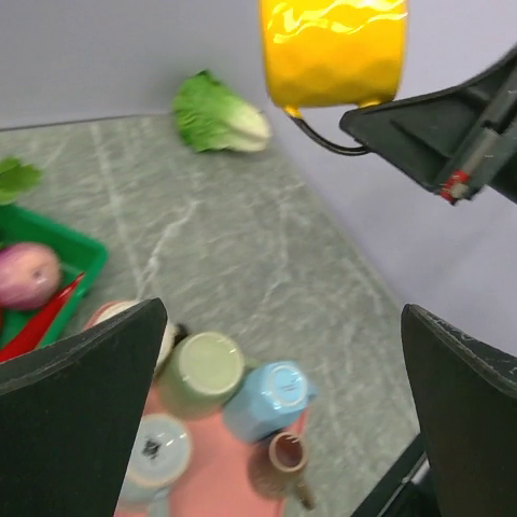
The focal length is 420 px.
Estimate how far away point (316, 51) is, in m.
0.244
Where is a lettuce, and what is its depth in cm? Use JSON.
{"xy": [218, 113], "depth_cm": 73.3}
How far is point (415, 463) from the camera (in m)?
0.630
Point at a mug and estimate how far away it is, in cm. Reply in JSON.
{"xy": [332, 49], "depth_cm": 24.2}
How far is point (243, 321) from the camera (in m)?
0.623
